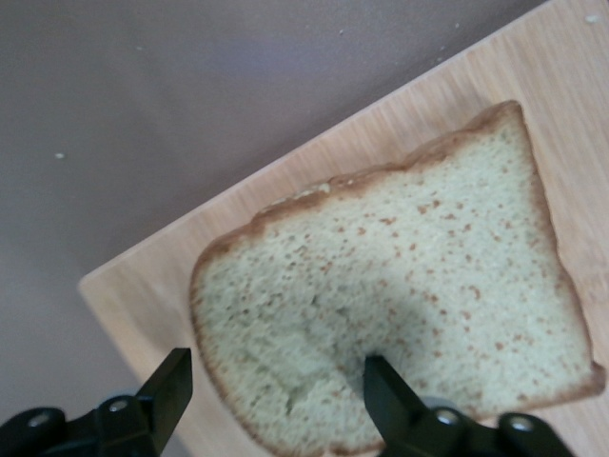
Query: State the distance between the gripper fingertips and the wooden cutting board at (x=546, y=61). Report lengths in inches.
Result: 6.3 in.
